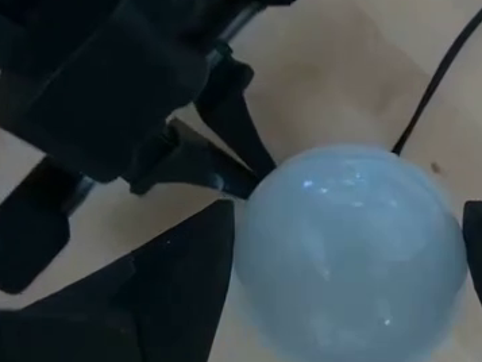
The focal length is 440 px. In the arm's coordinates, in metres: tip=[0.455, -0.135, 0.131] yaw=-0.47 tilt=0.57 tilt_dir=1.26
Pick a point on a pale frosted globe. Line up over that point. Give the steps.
Pale frosted globe: at (350, 253)
Spot straight below the gripper: (347, 213)
Offset right in the image ≈ 0.001 m
Offset up in the image ≈ -0.010 m
Image right, in the arm's axes = (cos(yaw), sin(yaw)) = (cos(-0.47), sin(-0.47)) = (0.892, -0.453)
Image up, in the arm's axes = (-sin(yaw), cos(yaw)) = (0.453, 0.892)
Move = offset right × image right + offset up × image up = 0.001 × (0.892, -0.453) + (-0.010) × (0.453, 0.892) = (-0.004, -0.009) m
New position = tip + move = (0.455, -0.135) + (-0.004, -0.009) = (0.451, -0.144) m
Distance to move = √((-0.004)² + (-0.009)²) = 0.010 m
Lined up already (within 0.02 m)? 0.010 < 0.02, so yes
